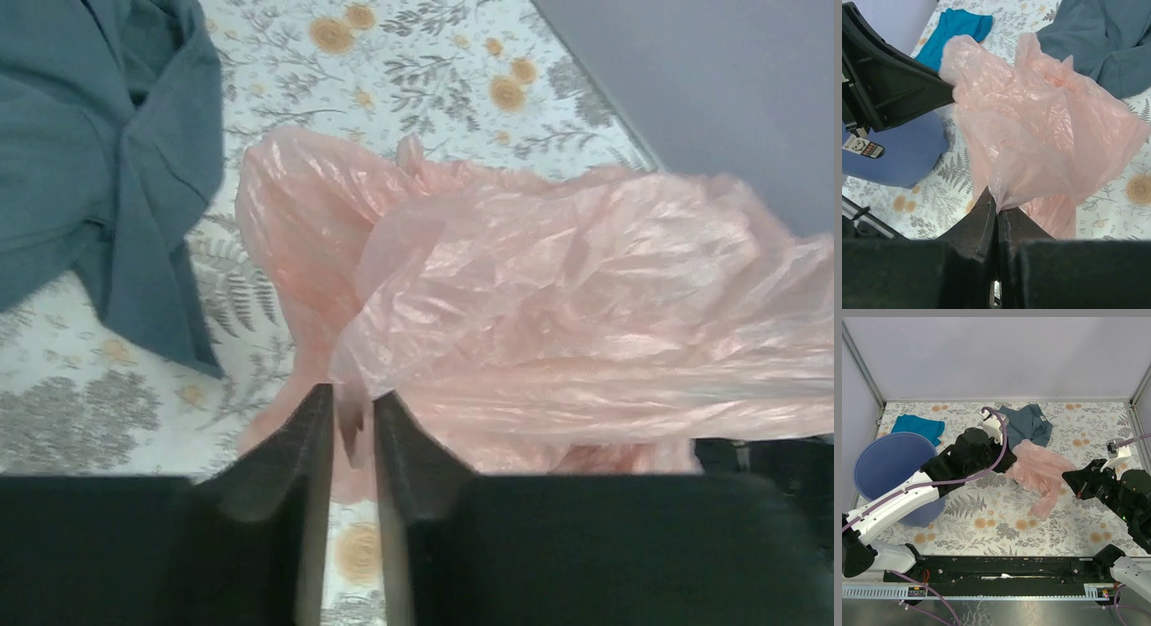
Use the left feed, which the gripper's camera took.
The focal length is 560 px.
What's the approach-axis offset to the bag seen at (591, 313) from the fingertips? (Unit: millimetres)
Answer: 33
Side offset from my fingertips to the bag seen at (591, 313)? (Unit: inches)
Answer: 2.9 to the right
